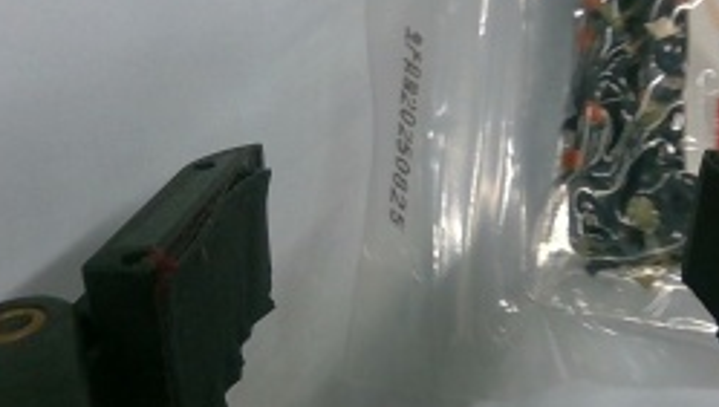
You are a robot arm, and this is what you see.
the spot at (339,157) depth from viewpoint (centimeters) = 13
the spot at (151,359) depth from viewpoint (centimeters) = 7
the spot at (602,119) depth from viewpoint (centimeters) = 13
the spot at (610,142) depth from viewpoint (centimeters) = 13
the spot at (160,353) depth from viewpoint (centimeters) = 7
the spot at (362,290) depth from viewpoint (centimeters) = 12
